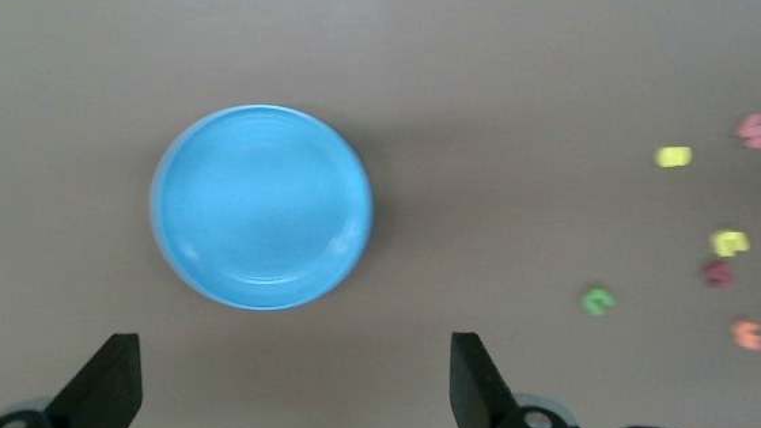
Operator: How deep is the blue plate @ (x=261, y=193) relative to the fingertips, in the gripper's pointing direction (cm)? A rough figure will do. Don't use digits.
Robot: Thirty-four centimetres
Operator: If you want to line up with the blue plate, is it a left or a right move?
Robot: Left
